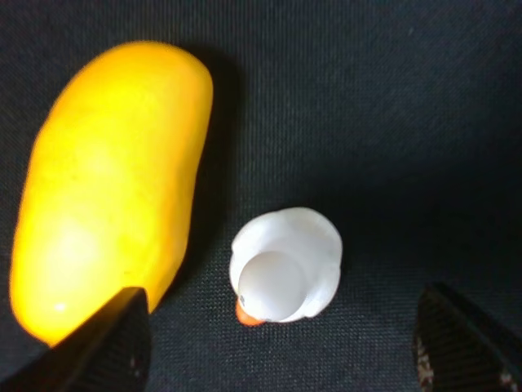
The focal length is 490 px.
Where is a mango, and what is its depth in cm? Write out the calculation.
Position in the image: (107, 180)
Edge pixels: (26, 180), (191, 210)
Apparent span = sqrt((191 - 26)^2 + (210 - 180)^2) = 168 px
True span ≈ 5.9 cm
Distance = focal length * true span / apparent span = 490 * 5.9 / 168 = 17.2 cm
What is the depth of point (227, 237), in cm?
21.8
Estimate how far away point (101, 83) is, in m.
0.172
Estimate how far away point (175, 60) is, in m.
0.180
